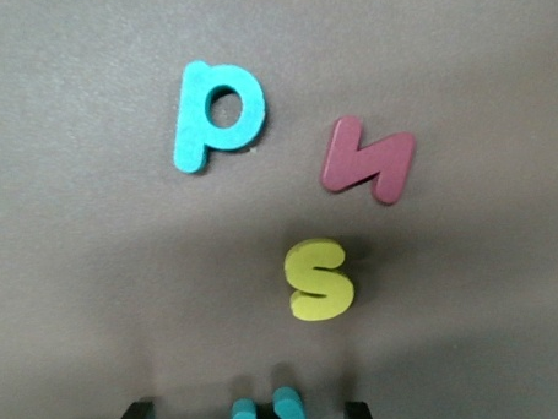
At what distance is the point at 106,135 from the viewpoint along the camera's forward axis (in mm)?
144

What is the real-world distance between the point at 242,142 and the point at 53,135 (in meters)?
0.06

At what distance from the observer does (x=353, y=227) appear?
5.90 inches

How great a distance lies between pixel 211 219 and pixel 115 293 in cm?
3.8

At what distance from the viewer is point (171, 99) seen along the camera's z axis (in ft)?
0.47

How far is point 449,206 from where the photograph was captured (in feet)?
0.49

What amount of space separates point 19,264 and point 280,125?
91mm

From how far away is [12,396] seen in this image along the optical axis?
5.83 inches

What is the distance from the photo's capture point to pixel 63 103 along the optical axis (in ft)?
0.47

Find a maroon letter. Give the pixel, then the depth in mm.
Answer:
(369, 161), 142 mm

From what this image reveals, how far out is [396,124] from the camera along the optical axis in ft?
0.49

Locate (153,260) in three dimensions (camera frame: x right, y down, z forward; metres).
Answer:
(-0.039, 0.016, 0.147)

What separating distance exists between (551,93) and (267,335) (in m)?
0.12

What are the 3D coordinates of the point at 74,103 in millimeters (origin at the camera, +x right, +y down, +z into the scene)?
(-61, -31, 142)

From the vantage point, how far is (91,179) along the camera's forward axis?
14.4cm
